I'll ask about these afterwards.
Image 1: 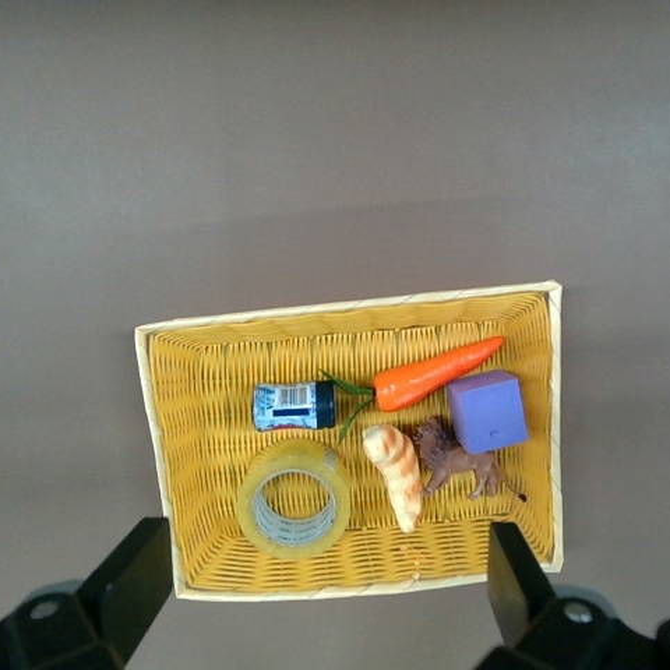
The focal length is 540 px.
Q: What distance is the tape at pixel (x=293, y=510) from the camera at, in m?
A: 0.581 m
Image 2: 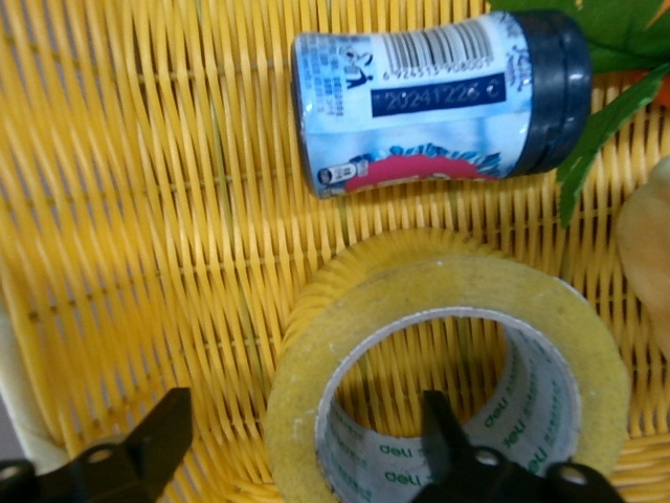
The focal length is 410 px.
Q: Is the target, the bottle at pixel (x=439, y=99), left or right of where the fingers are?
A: Right
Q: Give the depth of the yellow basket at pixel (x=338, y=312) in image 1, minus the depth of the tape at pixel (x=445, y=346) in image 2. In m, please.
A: 0.299 m
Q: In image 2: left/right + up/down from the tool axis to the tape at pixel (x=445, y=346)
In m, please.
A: 0.057 m to the right, 0.019 m up
